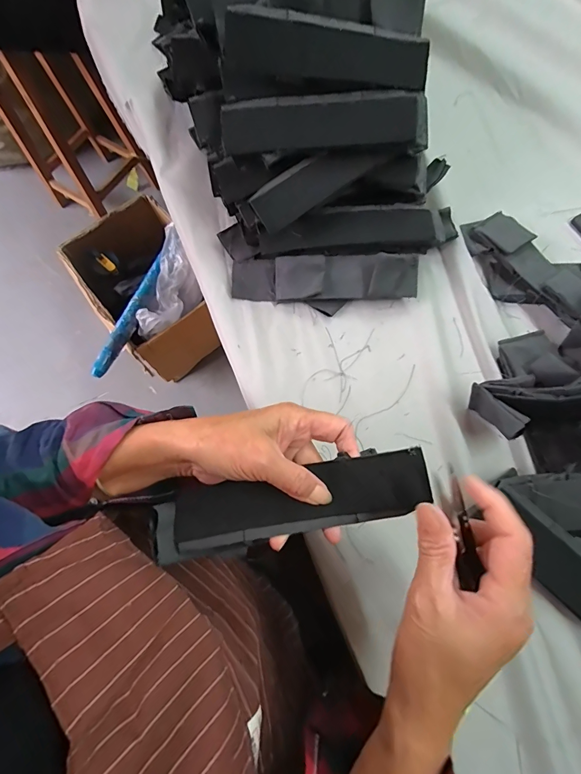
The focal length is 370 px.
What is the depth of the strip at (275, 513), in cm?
26.3
